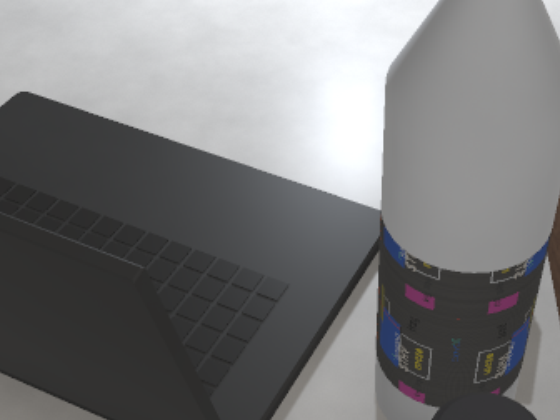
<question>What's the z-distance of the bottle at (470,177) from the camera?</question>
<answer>40.3 centimeters</answer>
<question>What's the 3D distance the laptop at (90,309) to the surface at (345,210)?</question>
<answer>29.3 centimeters</answer>
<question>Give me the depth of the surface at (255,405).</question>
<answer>56.8 centimeters</answer>
